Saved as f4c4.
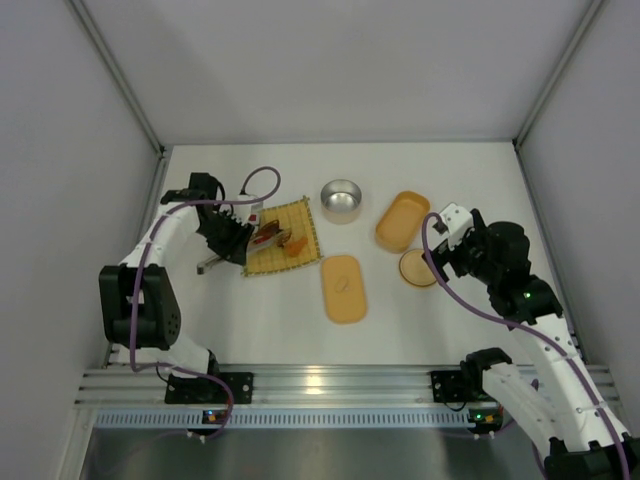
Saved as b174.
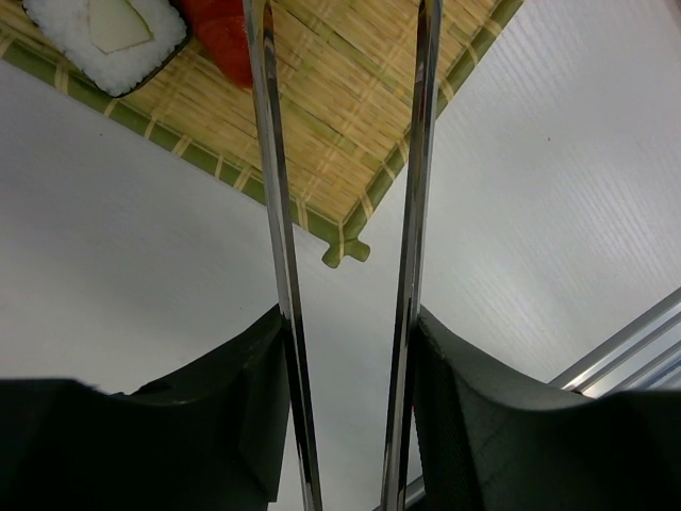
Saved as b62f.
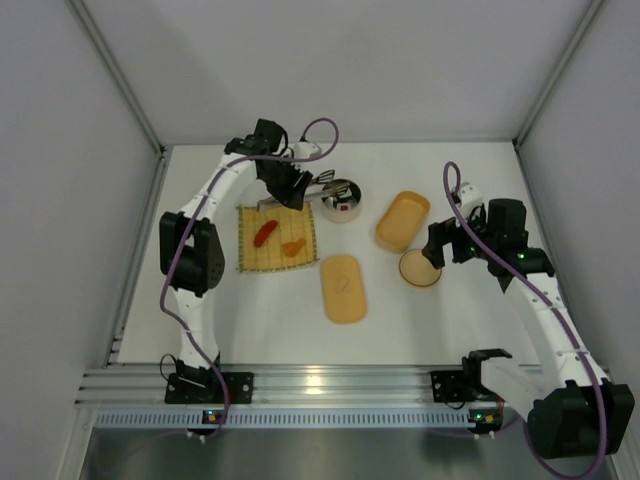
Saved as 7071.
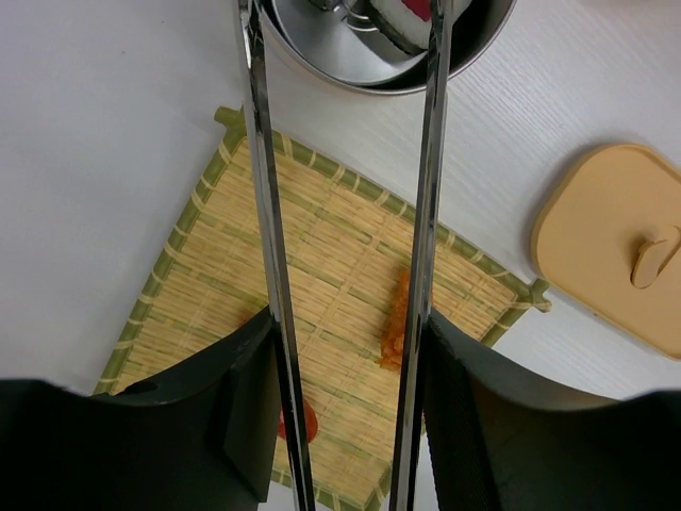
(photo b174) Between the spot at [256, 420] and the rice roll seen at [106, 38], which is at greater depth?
rice roll seen at [106, 38]
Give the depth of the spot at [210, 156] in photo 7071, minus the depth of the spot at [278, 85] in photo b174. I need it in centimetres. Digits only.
4.8
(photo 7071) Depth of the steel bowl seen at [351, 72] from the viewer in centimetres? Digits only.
22.4
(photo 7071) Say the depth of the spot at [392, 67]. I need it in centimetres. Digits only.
22.6
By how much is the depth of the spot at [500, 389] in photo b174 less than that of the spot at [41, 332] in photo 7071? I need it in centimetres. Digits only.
17.6
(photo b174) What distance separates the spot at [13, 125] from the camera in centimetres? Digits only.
17.5
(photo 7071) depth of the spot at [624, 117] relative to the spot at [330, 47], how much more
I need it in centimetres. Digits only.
3.4
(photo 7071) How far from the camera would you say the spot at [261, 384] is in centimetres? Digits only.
10.8
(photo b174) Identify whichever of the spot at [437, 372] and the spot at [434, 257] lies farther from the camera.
spot at [434, 257]
